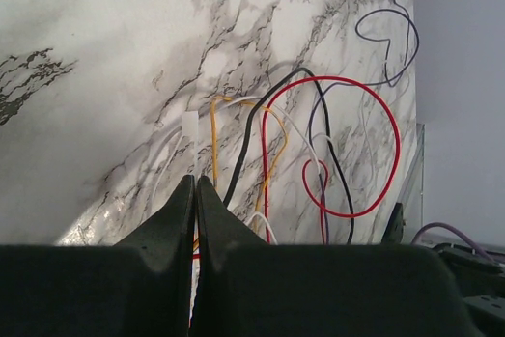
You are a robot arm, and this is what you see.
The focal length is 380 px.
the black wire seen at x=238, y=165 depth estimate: 21 centimetres
